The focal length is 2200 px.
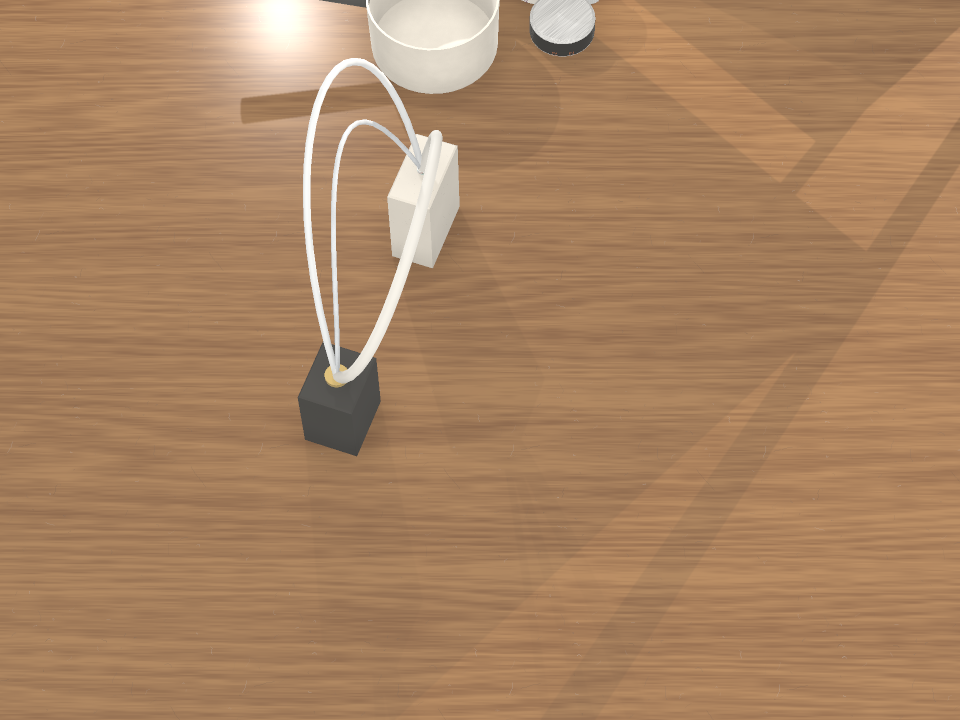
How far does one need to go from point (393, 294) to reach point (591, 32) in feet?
1.933

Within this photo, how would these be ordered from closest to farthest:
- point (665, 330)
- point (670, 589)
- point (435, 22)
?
point (670, 589) < point (665, 330) < point (435, 22)

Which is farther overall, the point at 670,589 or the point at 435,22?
the point at 435,22

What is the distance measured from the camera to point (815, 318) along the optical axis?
2657mm

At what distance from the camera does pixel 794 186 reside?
2.751 m

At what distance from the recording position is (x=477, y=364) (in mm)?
2631

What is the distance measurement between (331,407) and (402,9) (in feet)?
2.162

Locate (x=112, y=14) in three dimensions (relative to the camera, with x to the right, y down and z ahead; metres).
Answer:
(-0.484, -0.455, 2.893)

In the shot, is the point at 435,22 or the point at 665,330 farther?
the point at 435,22

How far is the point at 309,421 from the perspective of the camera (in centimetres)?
253.3

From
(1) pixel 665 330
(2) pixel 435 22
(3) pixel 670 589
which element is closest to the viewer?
(3) pixel 670 589

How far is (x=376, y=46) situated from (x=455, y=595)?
748 mm

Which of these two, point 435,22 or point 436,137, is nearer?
point 436,137

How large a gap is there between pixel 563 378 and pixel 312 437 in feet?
1.010

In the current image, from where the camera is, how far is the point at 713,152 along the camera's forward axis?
2.777 metres

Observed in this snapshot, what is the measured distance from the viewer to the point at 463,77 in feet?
9.218

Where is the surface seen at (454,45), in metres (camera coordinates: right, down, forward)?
(-0.032, -0.393, 2.745)

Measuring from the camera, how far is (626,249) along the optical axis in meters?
2.708

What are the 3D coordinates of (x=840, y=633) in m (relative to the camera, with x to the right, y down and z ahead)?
(0.404, 0.306, 2.458)

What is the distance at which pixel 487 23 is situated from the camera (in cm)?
276.1

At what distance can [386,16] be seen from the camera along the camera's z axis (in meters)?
2.882

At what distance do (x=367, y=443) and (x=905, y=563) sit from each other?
63.6 centimetres

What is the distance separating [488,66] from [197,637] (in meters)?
0.852
